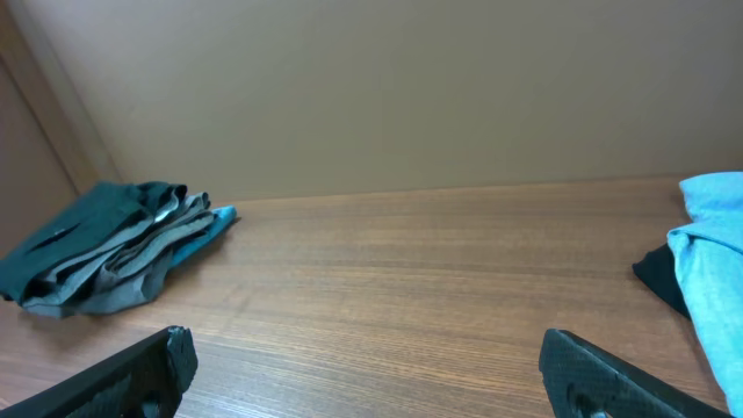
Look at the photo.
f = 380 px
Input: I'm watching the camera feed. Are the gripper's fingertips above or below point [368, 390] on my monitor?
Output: above
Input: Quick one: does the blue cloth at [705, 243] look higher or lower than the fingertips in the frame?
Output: higher
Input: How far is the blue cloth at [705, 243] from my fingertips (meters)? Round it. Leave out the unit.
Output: 0.38
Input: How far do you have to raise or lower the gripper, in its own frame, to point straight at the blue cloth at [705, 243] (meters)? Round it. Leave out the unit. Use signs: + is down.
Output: 0.09
